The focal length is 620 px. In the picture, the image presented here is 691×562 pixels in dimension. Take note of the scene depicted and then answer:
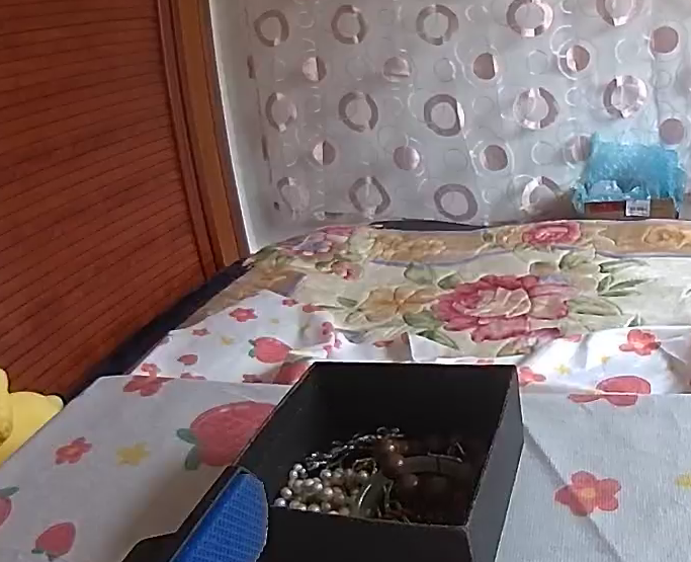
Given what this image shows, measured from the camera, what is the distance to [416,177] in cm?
225.0

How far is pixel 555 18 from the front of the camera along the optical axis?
1857 millimetres

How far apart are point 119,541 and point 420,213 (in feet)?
6.67

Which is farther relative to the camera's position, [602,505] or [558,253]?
[558,253]

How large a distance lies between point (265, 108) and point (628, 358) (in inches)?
72.95

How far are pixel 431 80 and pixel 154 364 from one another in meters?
1.50

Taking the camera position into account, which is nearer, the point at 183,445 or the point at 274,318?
the point at 183,445

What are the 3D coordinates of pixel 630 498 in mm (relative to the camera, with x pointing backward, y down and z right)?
(-287, 116, 145)

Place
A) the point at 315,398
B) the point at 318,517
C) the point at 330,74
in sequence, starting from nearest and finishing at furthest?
the point at 318,517
the point at 315,398
the point at 330,74

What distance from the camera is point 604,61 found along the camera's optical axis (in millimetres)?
1858

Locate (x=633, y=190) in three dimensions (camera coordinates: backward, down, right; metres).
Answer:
(-1.868, -0.304, 0.929)

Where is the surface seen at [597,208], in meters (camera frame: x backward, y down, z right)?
(-1.889, -0.242, 0.805)

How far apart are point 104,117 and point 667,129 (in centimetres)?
171.5

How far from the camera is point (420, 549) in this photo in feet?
0.79

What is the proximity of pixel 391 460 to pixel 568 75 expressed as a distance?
6.333 feet

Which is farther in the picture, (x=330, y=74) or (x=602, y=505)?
(x=330, y=74)

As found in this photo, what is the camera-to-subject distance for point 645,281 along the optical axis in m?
1.12

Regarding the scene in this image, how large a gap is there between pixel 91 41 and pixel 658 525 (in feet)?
4.15

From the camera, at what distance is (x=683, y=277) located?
1.09 m

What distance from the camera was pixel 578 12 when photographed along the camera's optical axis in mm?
1823

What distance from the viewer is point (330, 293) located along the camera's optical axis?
1.32 meters

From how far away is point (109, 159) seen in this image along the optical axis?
122.0cm

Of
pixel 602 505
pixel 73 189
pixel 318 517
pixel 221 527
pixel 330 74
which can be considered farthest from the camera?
pixel 330 74
